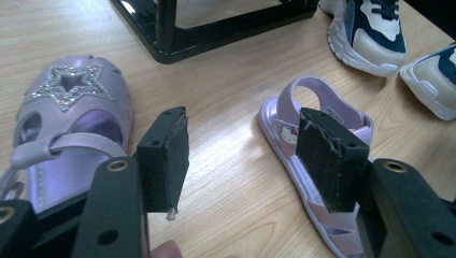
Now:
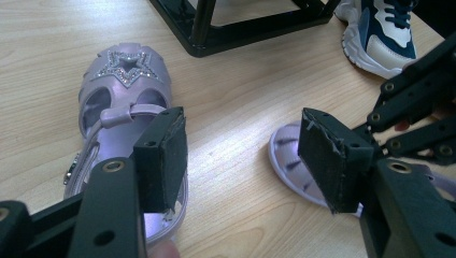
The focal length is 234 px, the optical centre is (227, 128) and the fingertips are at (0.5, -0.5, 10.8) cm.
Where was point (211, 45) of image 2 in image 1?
[180, 50]
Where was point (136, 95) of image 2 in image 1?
[72, 120]
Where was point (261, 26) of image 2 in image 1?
[238, 25]
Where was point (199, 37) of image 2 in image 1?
[164, 41]
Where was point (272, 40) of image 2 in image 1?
[250, 39]
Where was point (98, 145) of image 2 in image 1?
[19, 186]
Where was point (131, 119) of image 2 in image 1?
[52, 156]
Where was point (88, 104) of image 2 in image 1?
[24, 131]
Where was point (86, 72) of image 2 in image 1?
[26, 92]
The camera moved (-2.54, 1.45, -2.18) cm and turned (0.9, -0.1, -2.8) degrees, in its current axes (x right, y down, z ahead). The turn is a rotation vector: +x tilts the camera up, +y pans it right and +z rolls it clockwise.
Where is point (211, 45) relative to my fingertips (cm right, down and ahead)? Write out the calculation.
In image 1: (180, 50)
Lens distortion: small
With the camera's turn undone = (180, 50) rotated by (-0.9, 0.1, 2.8) degrees = (184, 52)
Shift in x = 184 − 211 = -27 px
Pixels from centre = 184 − 227 = -43 px
Depth = (focal length × move right − pixels from centre × move ahead) ÷ shift = (234 × (-2.54) − (-43) × (-2.18)) ÷ (-27) = (-594.36 − 93.74) ÷ (-27) = -688.1 ÷ (-27) = 25.5 cm
Right of the camera = (x − centre x) × depth ÷ focal length = (211 − 227) × 25.5 ÷ 234 = -1.7 cm
Down from the camera = (y − centre y) × depth ÷ focal length = (45 − 128) × 25.5 ÷ 234 = -9.0 cm
From the fingertips = (right, down, depth) − fingertips = (-1.7, -9.0, 25.5) − (0.5, -0.5, 10.8) = (-2.2, -8.5, 14.7) cm
Between the fingers? no
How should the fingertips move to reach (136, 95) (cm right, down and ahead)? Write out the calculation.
In image 1: (72, 120)
Lens distortion: small
With the camera's turn undone = (72, 120) rotated by (-0.9, 0.1, 2.8) degrees = (73, 116)
Shift in x = 73 − 136 = -63 px
Pixels from centre = 73 − 227 = -154 px
Depth = (focal length × move right − pixels from centre × move ahead) ÷ shift = (234 × (-2.54) − (-154) × (-2.18)) ÷ (-63) = (-594.36 − 335.72) ÷ (-63) = -930.08 ÷ (-63) = 14.8 cm
Right of the camera = (x − centre x) × depth ÷ focal length = (136 − 227) × 14.8 ÷ 234 = -5.8 cm
Down from the camera = (y − centre y) × depth ÷ focal length = (95 − 128) × 14.8 ÷ 234 = -2.1 cm
From the fingertips = (right, down, depth) − fingertips = (-5.8, -2.1, 14.8) − (0.5, -0.5, 10.8) = (-6.3, -1.6, 4.0) cm
Between the fingers? no
